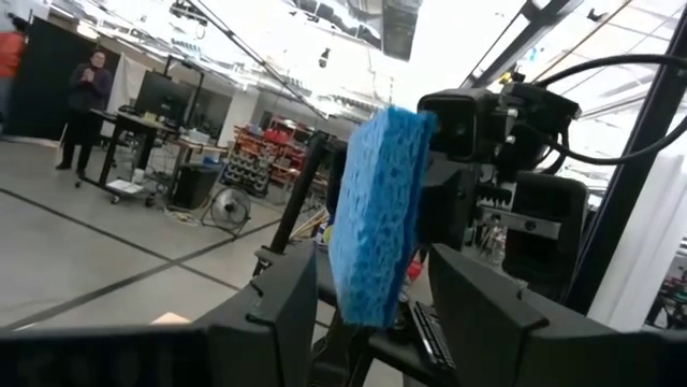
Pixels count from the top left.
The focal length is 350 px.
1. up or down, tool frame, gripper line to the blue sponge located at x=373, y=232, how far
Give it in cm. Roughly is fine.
up: 1
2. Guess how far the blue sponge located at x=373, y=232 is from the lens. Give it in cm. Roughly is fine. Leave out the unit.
10
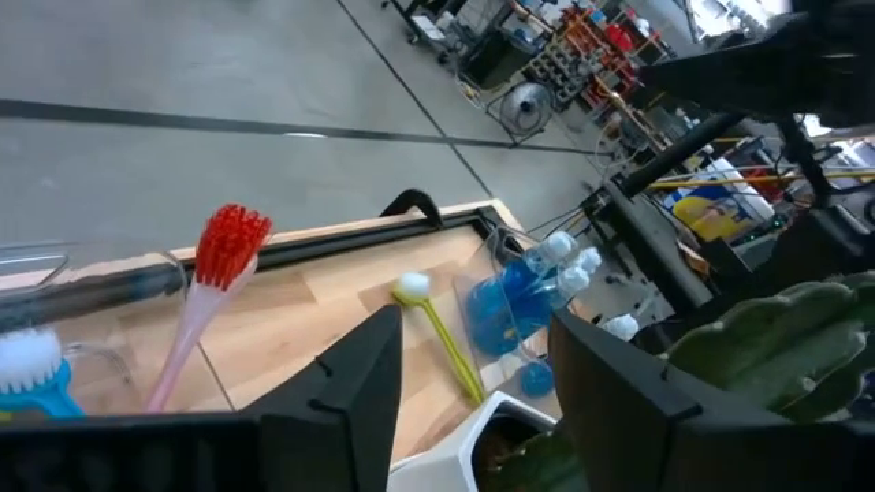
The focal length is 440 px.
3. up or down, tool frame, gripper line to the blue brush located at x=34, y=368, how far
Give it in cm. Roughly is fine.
down: 10
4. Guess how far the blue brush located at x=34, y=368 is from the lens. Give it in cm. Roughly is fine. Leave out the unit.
26
